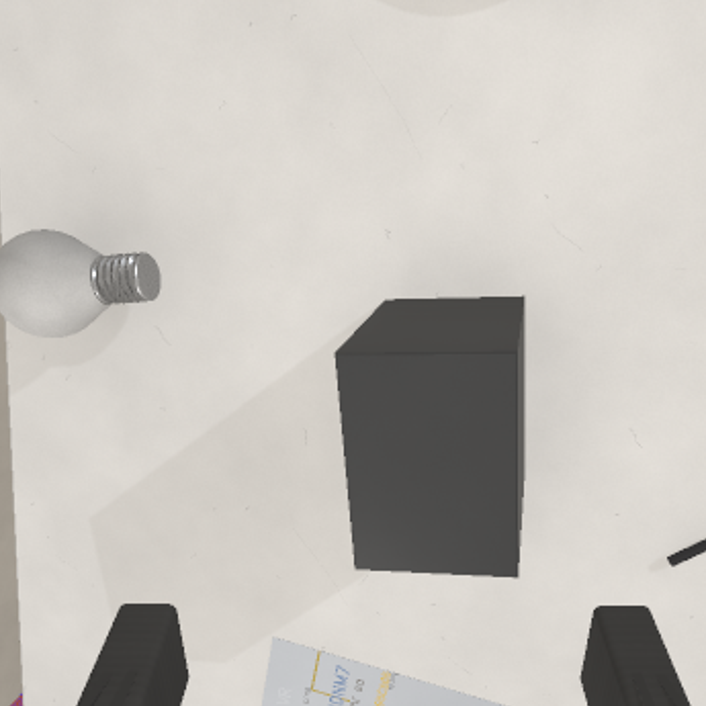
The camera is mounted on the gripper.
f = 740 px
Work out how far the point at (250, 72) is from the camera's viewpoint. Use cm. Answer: 25.3
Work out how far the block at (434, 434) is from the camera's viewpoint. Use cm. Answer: 19.8
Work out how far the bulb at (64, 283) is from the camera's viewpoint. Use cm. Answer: 25.6
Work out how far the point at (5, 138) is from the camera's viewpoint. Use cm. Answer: 28.1
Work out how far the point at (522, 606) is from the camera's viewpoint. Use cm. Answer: 28.3
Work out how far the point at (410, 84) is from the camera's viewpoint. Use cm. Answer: 24.2
